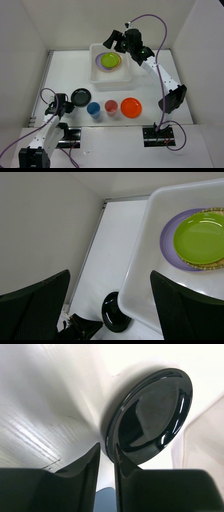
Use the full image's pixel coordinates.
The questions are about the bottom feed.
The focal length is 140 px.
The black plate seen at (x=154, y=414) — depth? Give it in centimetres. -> Around 19 centimeters.
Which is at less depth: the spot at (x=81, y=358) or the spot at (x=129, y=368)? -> The spot at (x=81, y=358).
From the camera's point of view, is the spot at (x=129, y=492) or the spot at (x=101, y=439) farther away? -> The spot at (x=101, y=439).
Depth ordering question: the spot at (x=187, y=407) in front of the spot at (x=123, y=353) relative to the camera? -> No.
